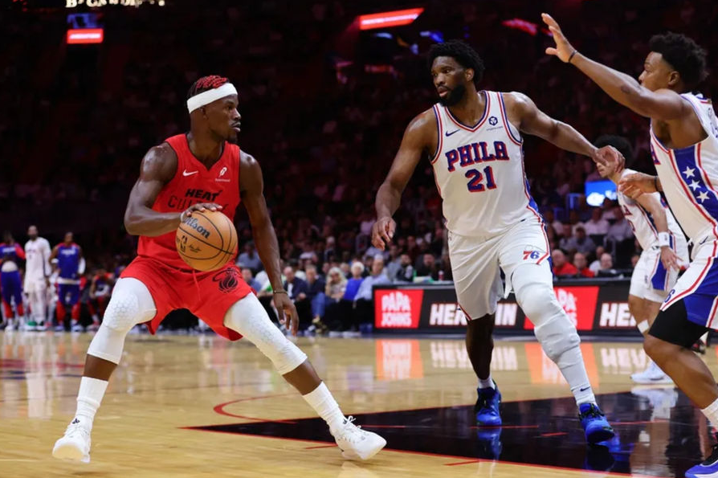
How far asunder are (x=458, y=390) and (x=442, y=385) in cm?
56

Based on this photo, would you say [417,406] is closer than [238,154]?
No

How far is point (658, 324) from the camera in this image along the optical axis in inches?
196

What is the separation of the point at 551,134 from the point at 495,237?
2.55ft

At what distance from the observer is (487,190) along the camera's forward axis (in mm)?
6609

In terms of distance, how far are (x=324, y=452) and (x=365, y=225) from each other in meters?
18.7

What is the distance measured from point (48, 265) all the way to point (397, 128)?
1052cm

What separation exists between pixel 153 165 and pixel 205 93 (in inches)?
20.9

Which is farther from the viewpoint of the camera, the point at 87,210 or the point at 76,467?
the point at 87,210

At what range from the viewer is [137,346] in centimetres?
1664

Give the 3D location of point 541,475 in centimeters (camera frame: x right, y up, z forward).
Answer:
(89, -116, 489)

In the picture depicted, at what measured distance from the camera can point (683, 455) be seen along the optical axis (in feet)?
17.9

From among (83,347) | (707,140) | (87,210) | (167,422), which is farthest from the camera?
(87,210)

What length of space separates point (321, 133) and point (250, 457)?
83.6ft

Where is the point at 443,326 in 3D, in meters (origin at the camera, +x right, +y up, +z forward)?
(1.55, -1.60, 18.28)

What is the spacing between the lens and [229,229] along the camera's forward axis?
5.25 m

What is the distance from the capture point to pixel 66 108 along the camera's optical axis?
106ft

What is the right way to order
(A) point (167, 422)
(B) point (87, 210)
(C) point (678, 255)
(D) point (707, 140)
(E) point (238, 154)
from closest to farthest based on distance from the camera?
(D) point (707, 140) < (E) point (238, 154) < (A) point (167, 422) < (C) point (678, 255) < (B) point (87, 210)

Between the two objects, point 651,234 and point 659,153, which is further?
point 651,234

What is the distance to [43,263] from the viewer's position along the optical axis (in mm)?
23219

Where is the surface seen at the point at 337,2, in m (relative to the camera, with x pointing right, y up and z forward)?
(-0.65, 7.18, 30.45)

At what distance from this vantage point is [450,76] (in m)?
6.66

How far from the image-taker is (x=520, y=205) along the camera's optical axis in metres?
6.69
